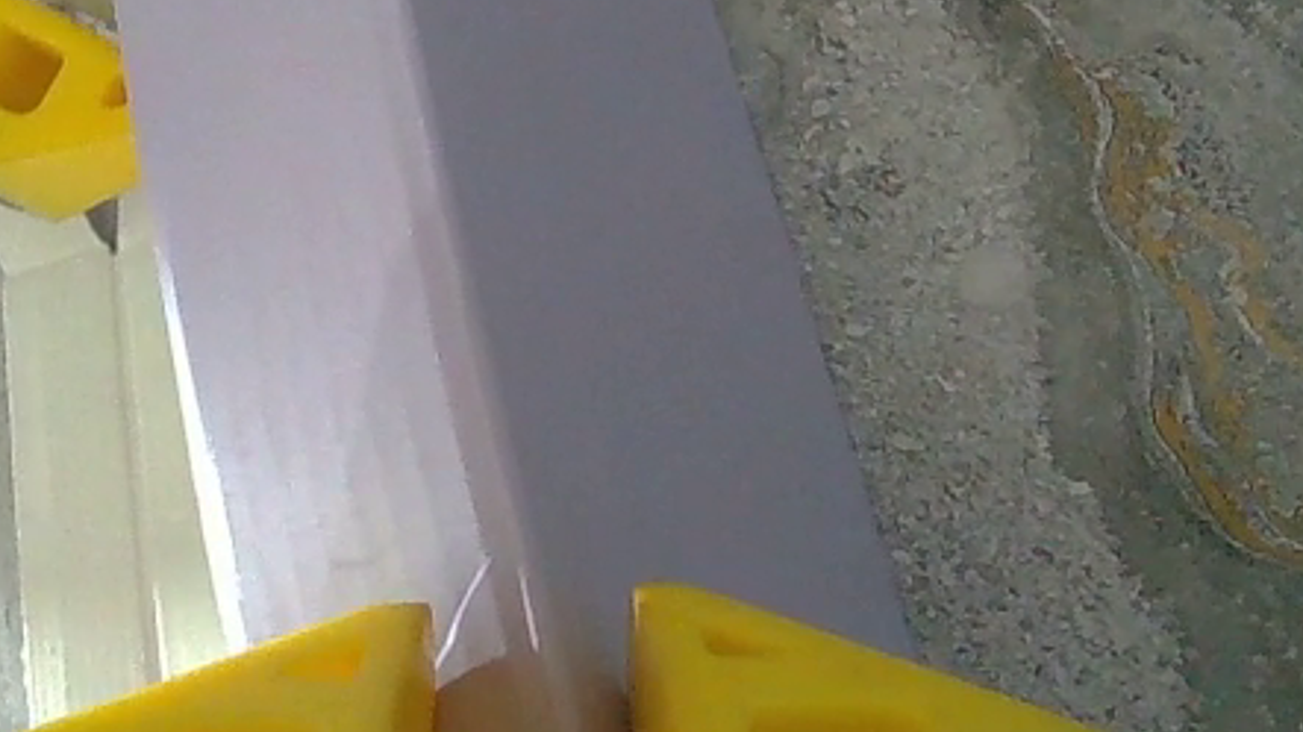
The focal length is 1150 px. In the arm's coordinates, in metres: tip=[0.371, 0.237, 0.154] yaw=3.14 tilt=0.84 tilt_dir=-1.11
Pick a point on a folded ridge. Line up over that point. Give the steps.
Folded ridge: at (430, 183)
Spot straight below the gripper: (534, 647)
Gap right in the picture ≈ -0.008 m
Gap up in the picture ≈ 0.040 m
Picture right, in the arm's axes = (cos(yaw), sin(yaw)) = (cos(3.14), sin(3.14)) = (-1.000, 0.002)
Picture up, in the arm's axes = (-sin(yaw), cos(yaw)) = (-0.002, -1.000)
Move = gap right * picture right + gap up * picture up = -0.008 * (-1.000, 0.002) + 0.040 * (-0.002, -1.000) = (0.008, -0.040) m
New position = tip + move = (0.371, 0.237) + (0.008, -0.040) = (0.379, 0.197) m
Distance to move = sqrt(0.008^2 + (-0.040)^2) = 0.041 m
Already lined up (within 0.02 m)? 0.041 >= 0.02, so no
